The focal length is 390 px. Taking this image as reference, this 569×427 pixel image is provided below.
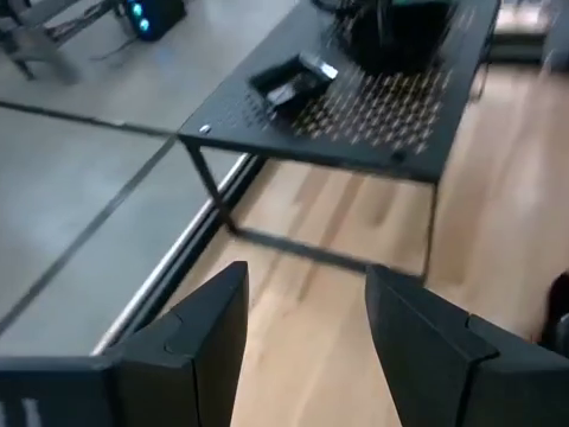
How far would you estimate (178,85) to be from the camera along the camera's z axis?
2608mm

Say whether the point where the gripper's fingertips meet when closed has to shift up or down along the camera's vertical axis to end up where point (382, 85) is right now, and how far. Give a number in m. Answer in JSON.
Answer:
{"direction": "up", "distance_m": 0.129}

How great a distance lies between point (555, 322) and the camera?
306 mm

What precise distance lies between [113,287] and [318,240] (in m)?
1.349

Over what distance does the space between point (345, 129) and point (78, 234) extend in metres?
1.840

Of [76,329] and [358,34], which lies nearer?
[358,34]

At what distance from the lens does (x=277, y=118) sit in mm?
333

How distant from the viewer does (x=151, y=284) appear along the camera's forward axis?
0.434 meters

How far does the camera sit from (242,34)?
2.929 metres

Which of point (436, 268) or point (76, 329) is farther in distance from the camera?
point (76, 329)

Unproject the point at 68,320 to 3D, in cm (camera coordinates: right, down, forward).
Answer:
(-85.0, 42.1, 148.0)

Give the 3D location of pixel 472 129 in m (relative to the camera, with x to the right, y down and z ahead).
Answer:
(0.249, -0.111, 0.510)

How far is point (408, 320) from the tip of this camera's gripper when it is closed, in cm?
3.4

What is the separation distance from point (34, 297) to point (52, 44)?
207.4 cm

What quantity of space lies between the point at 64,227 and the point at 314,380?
189.7cm

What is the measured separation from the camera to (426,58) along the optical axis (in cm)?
33.1

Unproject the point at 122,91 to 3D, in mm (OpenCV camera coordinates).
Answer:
(-1161, -871, 2727)

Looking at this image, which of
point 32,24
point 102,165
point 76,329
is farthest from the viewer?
point 32,24

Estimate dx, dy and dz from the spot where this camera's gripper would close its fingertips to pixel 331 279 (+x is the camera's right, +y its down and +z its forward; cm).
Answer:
(4.1, 4.9, 29.6)

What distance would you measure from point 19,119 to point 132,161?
4.385ft

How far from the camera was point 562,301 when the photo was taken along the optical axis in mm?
308

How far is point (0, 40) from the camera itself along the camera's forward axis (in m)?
2.868

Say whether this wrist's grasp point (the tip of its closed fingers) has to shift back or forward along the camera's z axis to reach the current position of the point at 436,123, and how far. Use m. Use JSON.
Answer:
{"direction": "forward", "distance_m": 0.175}

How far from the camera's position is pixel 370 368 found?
337 millimetres

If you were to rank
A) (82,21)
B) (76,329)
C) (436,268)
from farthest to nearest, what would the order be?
(82,21) → (76,329) → (436,268)

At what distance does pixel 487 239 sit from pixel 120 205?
181.7 cm

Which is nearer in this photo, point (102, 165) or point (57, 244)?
point (57, 244)
